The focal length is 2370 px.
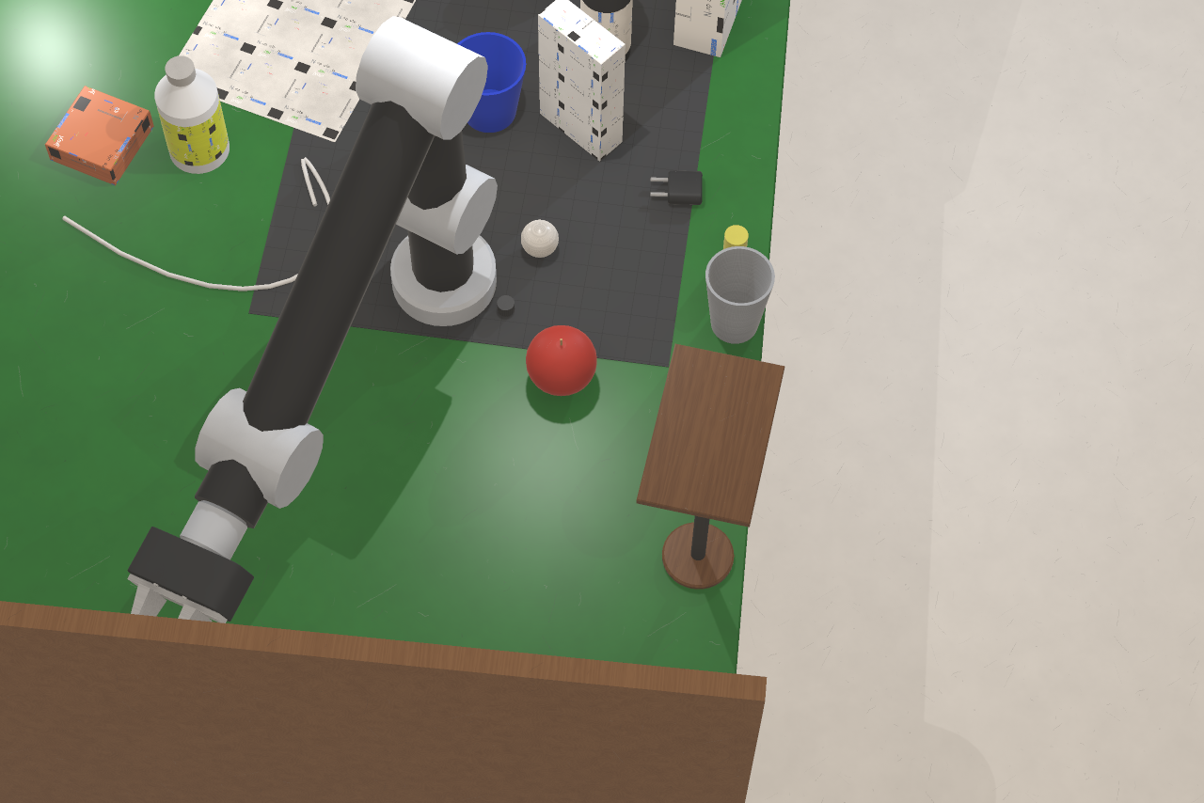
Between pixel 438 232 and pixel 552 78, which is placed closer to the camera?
pixel 438 232

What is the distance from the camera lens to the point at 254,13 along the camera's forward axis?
2660 mm

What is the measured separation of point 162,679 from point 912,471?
1522mm

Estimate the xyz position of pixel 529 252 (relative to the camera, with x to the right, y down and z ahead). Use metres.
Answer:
(-0.077, -0.157, 2.494)

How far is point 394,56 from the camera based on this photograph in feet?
6.990

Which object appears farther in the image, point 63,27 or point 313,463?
point 63,27

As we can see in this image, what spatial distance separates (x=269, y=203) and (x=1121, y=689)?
1.296 meters

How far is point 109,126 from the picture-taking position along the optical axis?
100.39 inches

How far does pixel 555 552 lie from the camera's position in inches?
92.58

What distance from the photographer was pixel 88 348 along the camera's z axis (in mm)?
2455

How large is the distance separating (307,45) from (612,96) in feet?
1.249

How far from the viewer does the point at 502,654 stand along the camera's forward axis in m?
1.833

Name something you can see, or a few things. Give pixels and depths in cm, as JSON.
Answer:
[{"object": "box", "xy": [581, 77], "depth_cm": 246.7}]

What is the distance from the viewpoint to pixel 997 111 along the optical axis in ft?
11.465

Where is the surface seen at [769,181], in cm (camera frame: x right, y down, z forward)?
(18.2, -23.9, 256.3)

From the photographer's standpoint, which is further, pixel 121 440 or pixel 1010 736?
pixel 1010 736

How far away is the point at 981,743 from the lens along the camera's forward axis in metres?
3.029

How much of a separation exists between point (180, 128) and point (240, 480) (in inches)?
18.15
